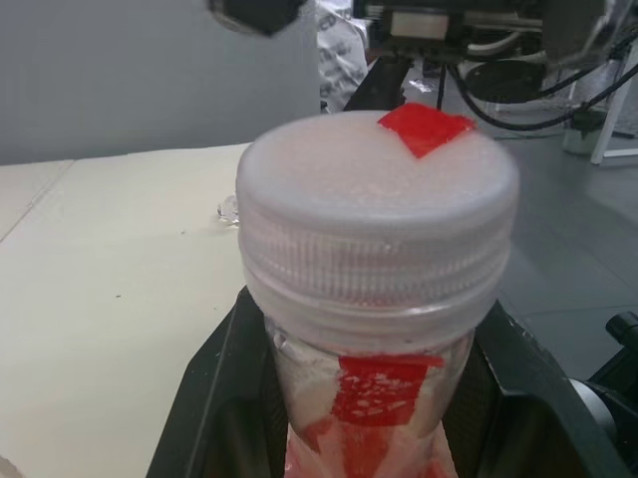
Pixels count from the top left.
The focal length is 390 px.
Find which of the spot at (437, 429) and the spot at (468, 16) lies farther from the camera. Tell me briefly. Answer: Looks like the spot at (468, 16).
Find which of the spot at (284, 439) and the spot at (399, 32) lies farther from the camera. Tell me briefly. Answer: Looks like the spot at (399, 32).
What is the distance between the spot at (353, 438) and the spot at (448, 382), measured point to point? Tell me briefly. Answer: That's roughly 0.017 meters.
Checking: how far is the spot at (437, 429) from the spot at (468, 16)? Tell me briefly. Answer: Estimated: 0.129 meters.
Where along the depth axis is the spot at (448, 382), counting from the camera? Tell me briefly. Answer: Somewhere near 0.060 meters.
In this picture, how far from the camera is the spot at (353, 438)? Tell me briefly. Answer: I'd estimate 0.063 meters.
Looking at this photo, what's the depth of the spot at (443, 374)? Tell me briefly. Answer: The depth is 0.059 meters.
